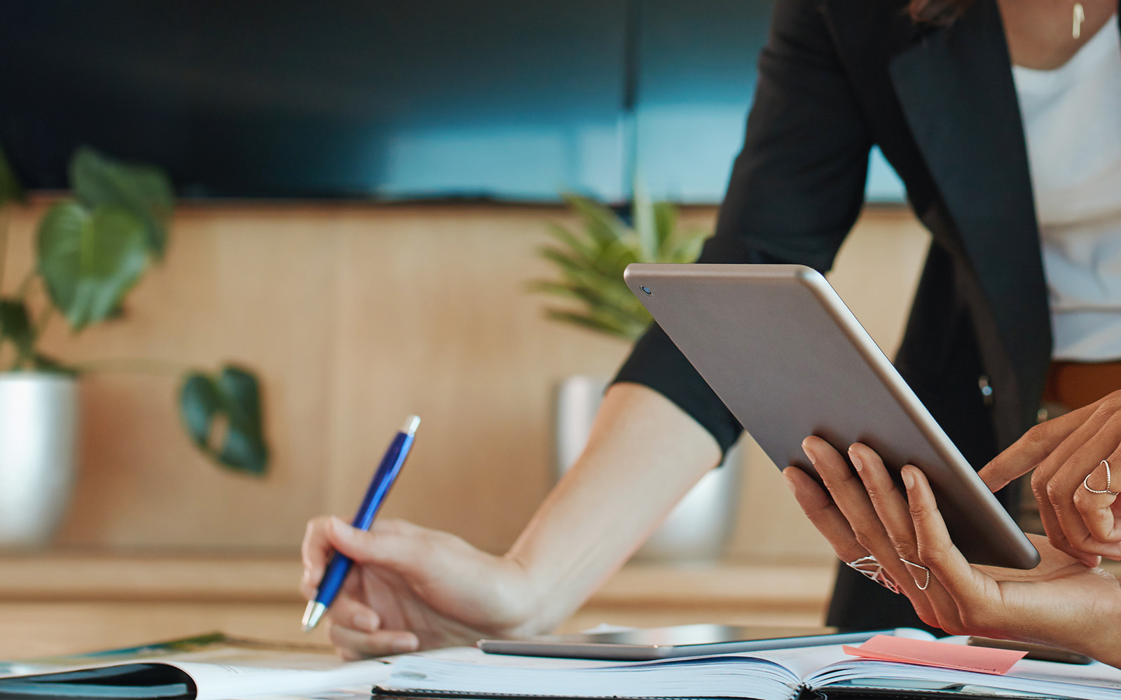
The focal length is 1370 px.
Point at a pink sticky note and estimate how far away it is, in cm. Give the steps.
Location: (936, 654)
Edges: (844, 647), (1019, 659)
Size in pixels = √((1019 - 844)² + (659 - 647)²) = 175 px
Physical size ≈ 8.6 cm
Depth = focal length · physical size / size in pixels = 1370 · 8.6 / 175 = 67.3 cm
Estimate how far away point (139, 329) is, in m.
2.060
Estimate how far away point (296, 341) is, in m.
2.057
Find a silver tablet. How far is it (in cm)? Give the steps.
Location: (816, 384)
Edges: (628, 267), (1038, 556)
Size in pixels = √((1038 - 628)² + (556 - 267)²) = 502 px
Physical size ≈ 23.1 cm
Depth = focal length · physical size / size in pixels = 1370 · 23.1 / 502 = 63.0 cm
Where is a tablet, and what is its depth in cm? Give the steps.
Location: (674, 642)
Edges: (482, 649), (892, 632)
Size in pixels = √((892 - 482)² + (649 - 632)²) = 410 px
Physical size ≈ 21.5 cm
Depth = focal length · physical size / size in pixels = 1370 · 21.5 / 410 = 71.8 cm
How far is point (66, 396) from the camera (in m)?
1.791
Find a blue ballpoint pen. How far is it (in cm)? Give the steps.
Location: (362, 521)
Edges: (306, 631), (414, 416)
Size in pixels = √((414 - 306)² + (631 - 416)²) = 241 px
Physical size ≈ 15.0 cm
Depth = focal length · physical size / size in pixels = 1370 · 15.0 / 241 = 85.3 cm
